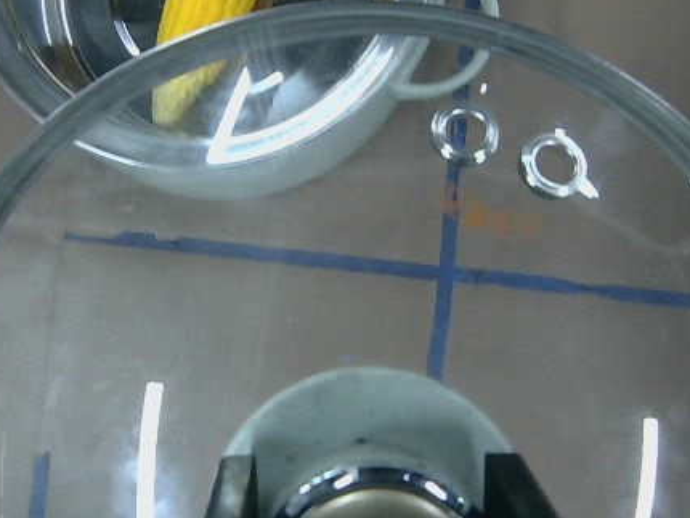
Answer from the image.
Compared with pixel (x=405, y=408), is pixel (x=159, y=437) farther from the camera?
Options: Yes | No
Yes
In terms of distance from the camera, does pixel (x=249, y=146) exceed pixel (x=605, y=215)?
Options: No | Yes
No
